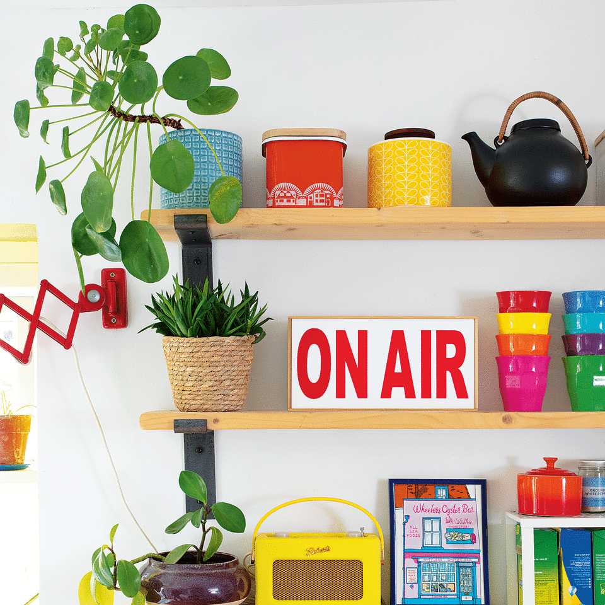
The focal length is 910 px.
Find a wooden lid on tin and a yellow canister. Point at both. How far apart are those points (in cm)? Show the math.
Wooden lid on tin: pixel (305, 135), depth ≈ 144.6 cm
Yellow canister: pixel (409, 170), depth ≈ 145.1 cm
Gap across the image ≈ 17.6 cm
Depth gap = 145.1 - 144.6 = 0.5 cm
Straight-line distance = √(gap across the image² + depth gap²) = √(17.6² + 0.5²) = 17.6 cm
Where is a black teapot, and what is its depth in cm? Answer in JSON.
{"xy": [532, 161], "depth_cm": 143.8}
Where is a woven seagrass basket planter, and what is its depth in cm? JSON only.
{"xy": [208, 372], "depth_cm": 140.6}
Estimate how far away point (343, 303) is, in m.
1.576
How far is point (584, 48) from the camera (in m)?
1.595
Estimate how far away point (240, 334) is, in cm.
144.1
